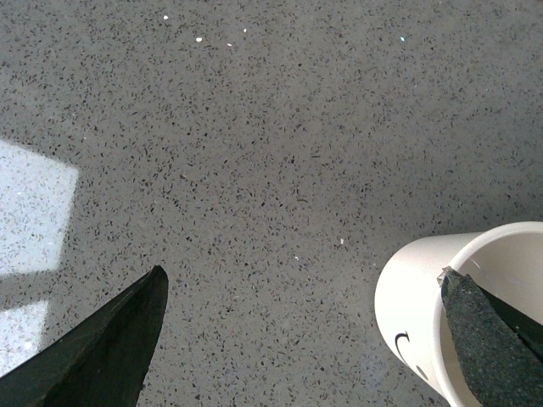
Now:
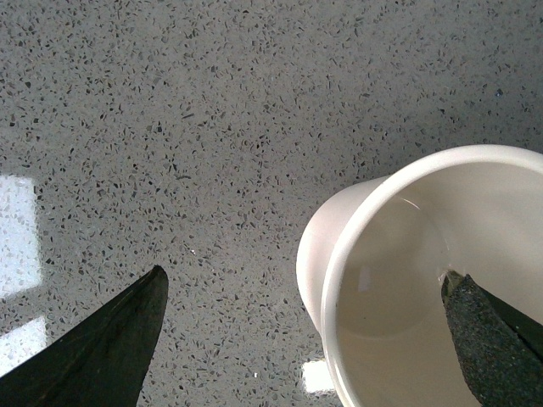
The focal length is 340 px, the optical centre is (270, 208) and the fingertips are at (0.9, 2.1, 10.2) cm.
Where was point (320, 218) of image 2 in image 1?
[405, 256]
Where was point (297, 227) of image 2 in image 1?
[379, 259]
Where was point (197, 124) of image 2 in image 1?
[321, 164]
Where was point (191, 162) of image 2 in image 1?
[310, 190]
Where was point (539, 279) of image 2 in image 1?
out of view
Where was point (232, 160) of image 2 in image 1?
[341, 196]
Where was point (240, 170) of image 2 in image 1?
[345, 205]
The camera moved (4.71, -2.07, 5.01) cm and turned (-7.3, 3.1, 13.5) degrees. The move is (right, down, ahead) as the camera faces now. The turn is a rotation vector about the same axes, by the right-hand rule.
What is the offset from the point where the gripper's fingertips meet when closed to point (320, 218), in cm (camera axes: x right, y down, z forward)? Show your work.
Match in image 1: (405, 256)
Lens distortion: small
With the camera's turn undone = (405, 256) rotated by (7.3, -3.1, -13.5) degrees = (386, 182)
Disparity in x = 386 - 320 = 66 px
Pixels from centre = 386 - 270 = 116 px
Depth = (focal length * move right - pixels from centre * move ahead) / disparity = (340 * 4.71 - 116 * 5.01) / 66 = (1601.4 - 581.16) / 66 = 1020.24 / 66 = 15.5 cm
Right of the camera = (x - centre x) * depth / focal length = (320 - 270) * 15.5 / 340 = 2.3 cm
Down from the camera = (y - centre y) * depth / focal length = (218 - 208) * 15.5 / 340 = 0.5 cm
Offset = (right, down, depth) - fingertips = (2.3, 0.5, 15.5) - (0.9, 2.1, 10.2) = (1.4, -1.6, 5.3) cm
Between the fingers? no
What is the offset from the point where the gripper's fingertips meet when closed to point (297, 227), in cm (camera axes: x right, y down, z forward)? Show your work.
Match in image 1: (379, 259)
Lens distortion: small
With the camera's turn undone = (379, 259) rotated by (7.3, -3.1, -13.5) degrees = (362, 191)
Disparity in x = 362 - 297 = 65 px
Pixels from centre = 362 - 270 = 92 px
Depth = (focal length * move right - pixels from centre * move ahead) / disparity = (340 * 4.71 - 92 * 5.01) / 65 = (1601.4 - 460.92) / 65 = 1140.48 / 65 = 17.5 cm
Right of the camera = (x - centre x) * depth / focal length = (297 - 270) * 17.5 / 340 = 1.4 cm
Down from the camera = (y - centre y) * depth / focal length = (227 - 208) * 17.5 / 340 = 1.0 cm
Offset = (right, down, depth) - fingertips = (1.4, 1.0, 17.5) - (0.9, 2.1, 10.2) = (0.5, -1.1, 7.3) cm
Between the fingers? no
